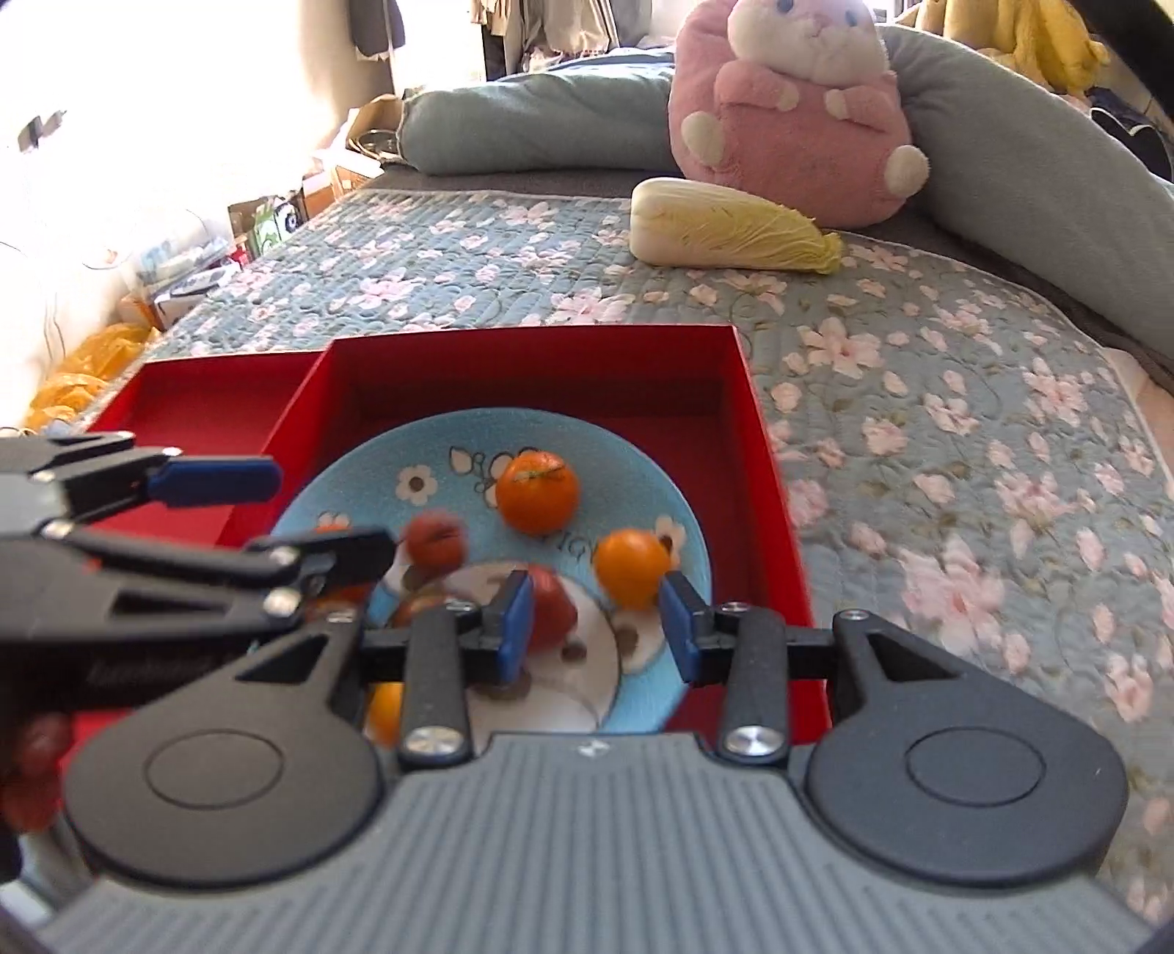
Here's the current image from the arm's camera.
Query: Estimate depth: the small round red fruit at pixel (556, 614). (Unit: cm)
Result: 20.9 cm.
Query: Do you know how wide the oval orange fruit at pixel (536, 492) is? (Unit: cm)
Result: 3.8 cm.
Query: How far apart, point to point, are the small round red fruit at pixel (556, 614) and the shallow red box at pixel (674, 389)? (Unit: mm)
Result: 150 mm.
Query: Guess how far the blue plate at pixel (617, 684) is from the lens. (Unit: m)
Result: 0.202 m.
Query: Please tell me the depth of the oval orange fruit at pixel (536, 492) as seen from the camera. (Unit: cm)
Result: 24.5 cm.
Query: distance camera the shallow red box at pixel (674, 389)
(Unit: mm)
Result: 304 mm.
